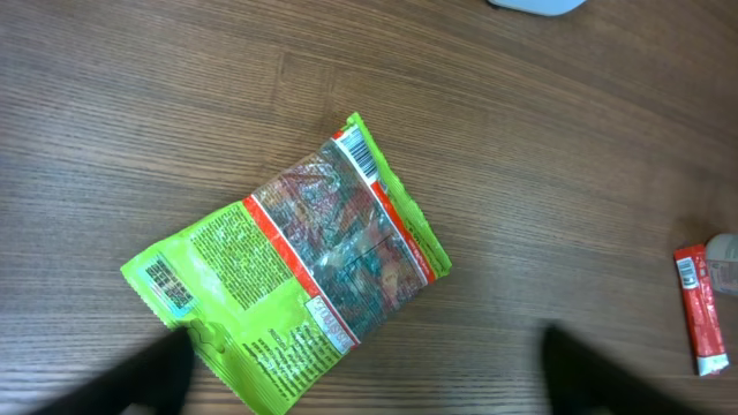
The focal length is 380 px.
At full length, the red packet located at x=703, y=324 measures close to 0.142 m.
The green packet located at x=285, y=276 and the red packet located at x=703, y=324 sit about 0.456 m from each other.
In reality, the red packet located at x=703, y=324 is 0.031 m wide.
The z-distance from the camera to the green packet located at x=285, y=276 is 0.247 m.
